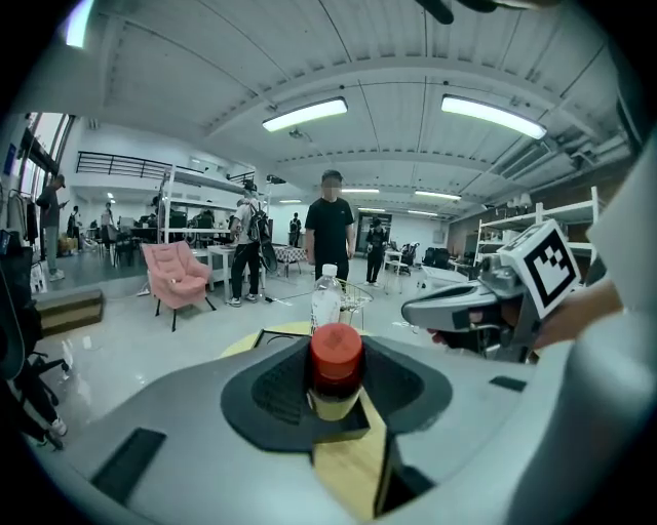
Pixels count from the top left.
For this image, determine the depth of the point at (407, 244).
A) 2.08m
B) 5.27m
C) 3.31m
B) 5.27m
Estimate depth: the point at (226, 150).
A) 1.38m
B) 2.46m
C) 0.43m
D) 0.77m
B) 2.46m
Need depth of the point at (308, 146) from the camera.
A) 1.07m
B) 1.73m
C) 2.79m
D) 4.52m
C) 2.79m
Relative to the camera, is the point at (217, 246) nearer than the point at (284, 270)?
A) No
B) Yes
B) Yes
